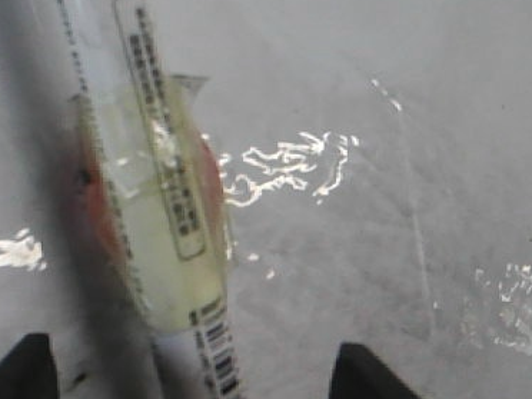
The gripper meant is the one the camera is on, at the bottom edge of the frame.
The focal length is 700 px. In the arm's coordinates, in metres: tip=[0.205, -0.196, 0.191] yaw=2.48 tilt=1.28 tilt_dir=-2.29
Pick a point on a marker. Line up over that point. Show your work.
Marker: at (150, 206)
Where the gripper would land: (191, 390)
Offset right in the image ≈ -0.013 m
Offset up in the image ≈ 0.013 m
Image right, in the arm's axes = (cos(yaw), sin(yaw)) = (cos(2.48), sin(2.48)) = (-0.789, 0.614)
Image up, in the arm's axes = (-sin(yaw), cos(yaw)) = (-0.614, -0.789)
Move = offset right · image right + offset up · image up = -0.013 · (-0.789, 0.614) + 0.013 · (-0.614, -0.789) = (0.002, -0.018) m
Goal = tip + move = (0.205, -0.196) + (0.002, -0.018) = (0.207, -0.214) m
Length of the move = √(0.002² + (-0.018)²) = 0.018 m
Lined up before moving (within 0.02 m)? 0.018 < 0.02, so yes
